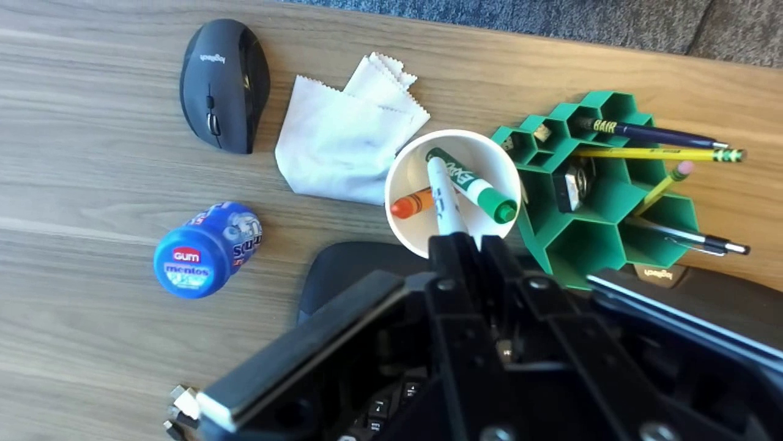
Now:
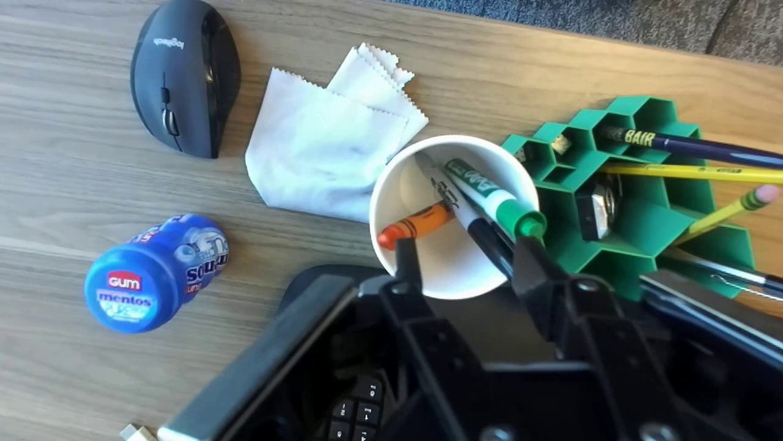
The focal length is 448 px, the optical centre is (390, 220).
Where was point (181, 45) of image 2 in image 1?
[223, 60]
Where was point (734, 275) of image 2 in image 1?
[682, 236]
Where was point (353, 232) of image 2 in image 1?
[368, 213]
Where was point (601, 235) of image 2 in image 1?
[573, 207]
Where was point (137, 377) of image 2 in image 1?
[185, 344]
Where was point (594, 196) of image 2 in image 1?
[567, 175]
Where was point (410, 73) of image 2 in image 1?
[413, 77]
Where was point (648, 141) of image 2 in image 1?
[611, 129]
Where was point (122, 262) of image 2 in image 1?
[183, 240]
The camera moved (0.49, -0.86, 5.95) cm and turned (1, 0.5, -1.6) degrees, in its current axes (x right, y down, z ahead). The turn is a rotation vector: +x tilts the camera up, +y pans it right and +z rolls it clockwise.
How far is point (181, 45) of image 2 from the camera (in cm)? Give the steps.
Same point in image 1: (223, 60)
Lens distortion: small
Corrected for the turn = (223, 60) rotated by (-1, -0.5, 1.6) degrees = (224, 64)
Parallax in x = 224 − 181 = 43 px
Pixels from centre = 224 − 390 = -166 px
Depth = (focal length × move right − pixels from centre × move ahead) / parallax = (448 × 0.49 − (-166) × 5.95) / 43 = (219.52 − (-987.7)) / 43 = 1207.22 / 43 = 28.1 cm
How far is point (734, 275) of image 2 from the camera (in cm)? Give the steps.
Same point in image 1: (682, 236)
Lens distortion: small
Corrected for the turn = (682, 236) rotated by (-1, -0.5, 1.6) degrees = (676, 252)
Parallax in x = 676 − 734 = -58 px
Pixels from centre = 676 − 390 = 286 px
Depth = (focal length × move right − pixels from centre × move ahead) / parallax = (448 × 0.49 − 286 × 5.95) / (-58) = (219.52 − 1701.7) / (-58) = -1482.18 / (-58) = 25.6 cm
